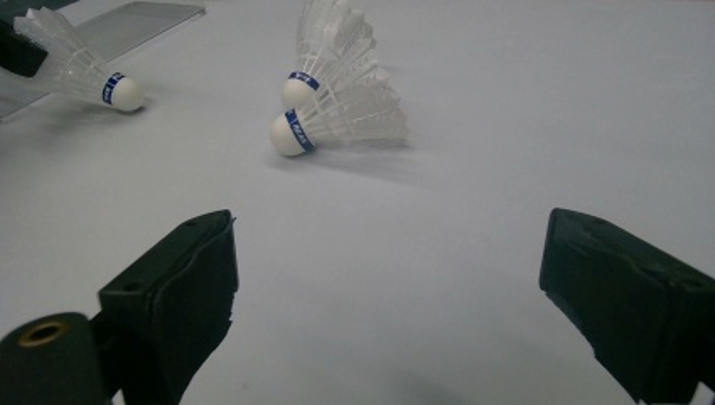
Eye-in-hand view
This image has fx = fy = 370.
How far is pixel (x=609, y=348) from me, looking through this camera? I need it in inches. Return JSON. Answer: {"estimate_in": 2.9}
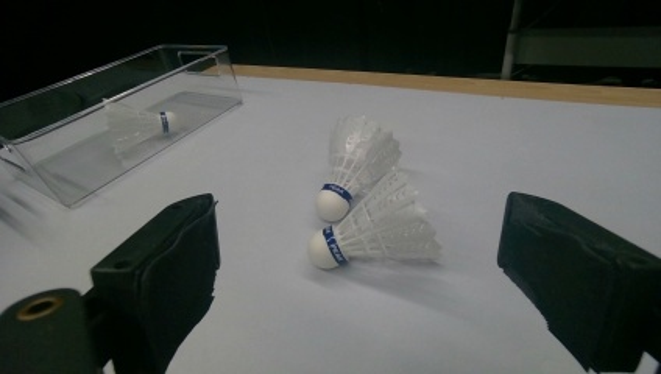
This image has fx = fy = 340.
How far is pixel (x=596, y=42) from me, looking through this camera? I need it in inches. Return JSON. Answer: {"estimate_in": 49.1}
